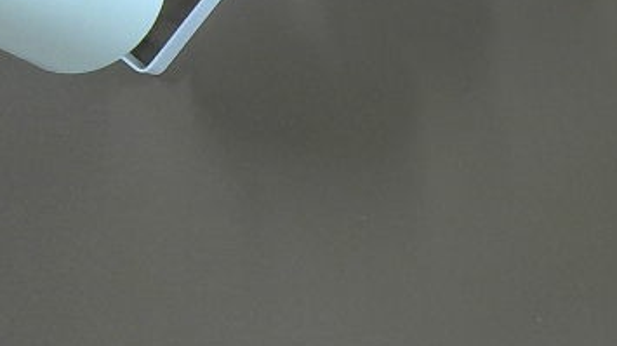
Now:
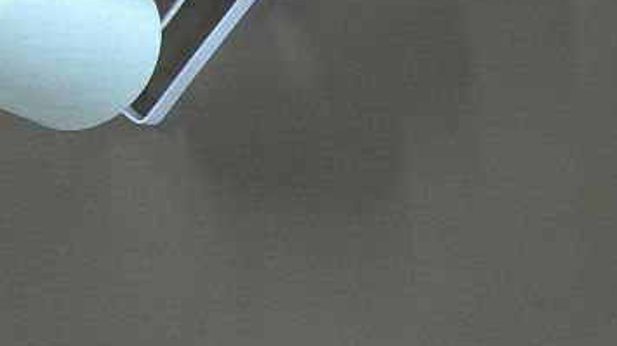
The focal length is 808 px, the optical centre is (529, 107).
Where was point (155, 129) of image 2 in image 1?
[158, 79]
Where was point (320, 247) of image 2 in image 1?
[329, 205]
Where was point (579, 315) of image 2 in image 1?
[597, 280]
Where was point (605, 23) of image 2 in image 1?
out of view
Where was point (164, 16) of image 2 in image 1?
out of view
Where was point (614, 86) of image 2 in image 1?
out of view
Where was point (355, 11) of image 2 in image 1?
out of view
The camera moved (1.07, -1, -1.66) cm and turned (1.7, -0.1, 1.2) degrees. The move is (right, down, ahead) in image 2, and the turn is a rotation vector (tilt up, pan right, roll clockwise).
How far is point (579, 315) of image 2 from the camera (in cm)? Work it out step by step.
Same point in image 1: (597, 280)
Lens distortion: small
Without the rotation = (597, 280) rotated by (-1.7, 0.1, -1.2) degrees = (603, 304)
Shift in x = 603 - 579 = 24 px
Pixels from centre = 603 - 529 = 74 px
Depth = (focal length × move right - pixels from centre × move ahead) / shift = (808 × 1.07 - 74 × (-1.66)) / 24 = (864.56 - (-122.84)) / 24 = 987.4 / 24 = 41.1 cm
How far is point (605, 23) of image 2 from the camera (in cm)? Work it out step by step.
Same point in image 1: out of view, so can't triangulate
Depth ≈ 42.3 cm
